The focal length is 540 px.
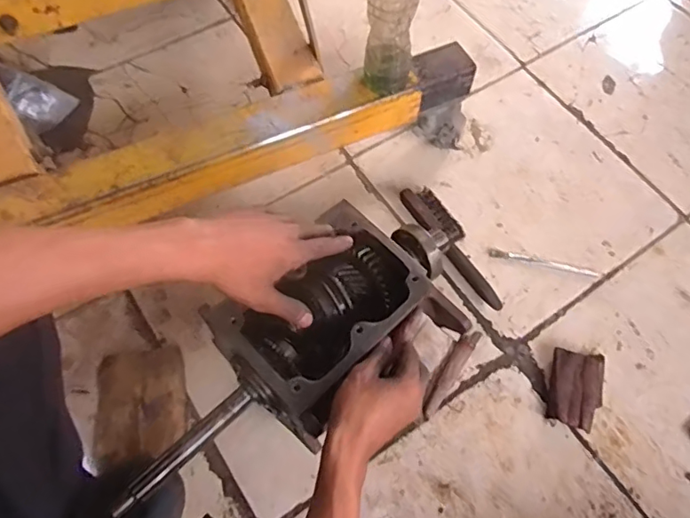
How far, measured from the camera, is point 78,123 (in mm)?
956

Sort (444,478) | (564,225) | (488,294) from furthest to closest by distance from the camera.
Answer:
(564,225)
(488,294)
(444,478)

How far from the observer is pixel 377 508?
66.6cm

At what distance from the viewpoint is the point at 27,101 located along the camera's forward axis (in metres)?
0.87

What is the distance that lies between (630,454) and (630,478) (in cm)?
3.0

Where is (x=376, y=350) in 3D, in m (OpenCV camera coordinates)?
(0.032, 0.092, 0.539)

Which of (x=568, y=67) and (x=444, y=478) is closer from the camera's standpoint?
(x=444, y=478)

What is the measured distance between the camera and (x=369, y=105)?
75.3 cm

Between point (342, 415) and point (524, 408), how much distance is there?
14.16 inches

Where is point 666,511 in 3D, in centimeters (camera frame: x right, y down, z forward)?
(41.0, 32.1, 67.0)

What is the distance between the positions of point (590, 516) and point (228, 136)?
67.1 cm

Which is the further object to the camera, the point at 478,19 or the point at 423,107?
the point at 478,19

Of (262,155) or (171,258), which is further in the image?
(262,155)

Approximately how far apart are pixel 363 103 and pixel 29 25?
0.56 m

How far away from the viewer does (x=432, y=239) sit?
672mm

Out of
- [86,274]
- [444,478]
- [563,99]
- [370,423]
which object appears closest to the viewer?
[86,274]

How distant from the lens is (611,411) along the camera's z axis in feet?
2.38

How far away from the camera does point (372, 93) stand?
2.453 ft

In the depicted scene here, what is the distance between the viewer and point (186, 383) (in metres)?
0.74

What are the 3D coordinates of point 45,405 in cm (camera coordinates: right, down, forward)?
(-24.0, 11.8, 44.4)

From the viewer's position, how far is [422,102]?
2.623 feet

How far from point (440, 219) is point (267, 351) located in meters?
0.37

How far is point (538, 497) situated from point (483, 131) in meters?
0.58
